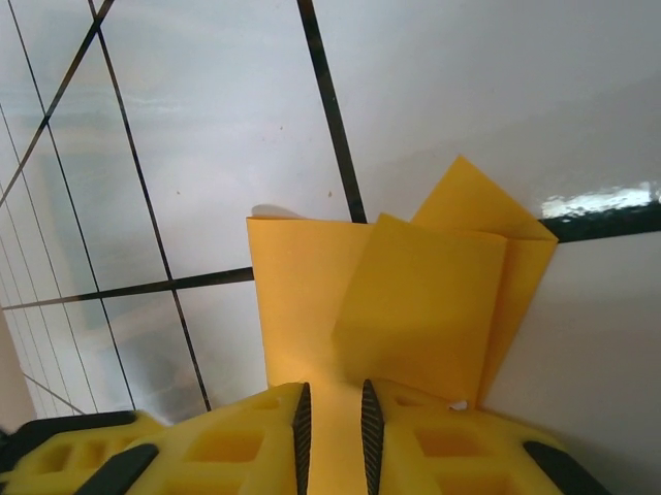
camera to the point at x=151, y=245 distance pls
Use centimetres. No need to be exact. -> 16 cm
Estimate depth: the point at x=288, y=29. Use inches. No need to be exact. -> 3 in
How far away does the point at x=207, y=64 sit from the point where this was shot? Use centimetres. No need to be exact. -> 11 cm
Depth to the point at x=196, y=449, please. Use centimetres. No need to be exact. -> 7 cm
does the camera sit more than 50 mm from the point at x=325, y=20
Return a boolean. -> True
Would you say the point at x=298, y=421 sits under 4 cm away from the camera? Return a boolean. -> False
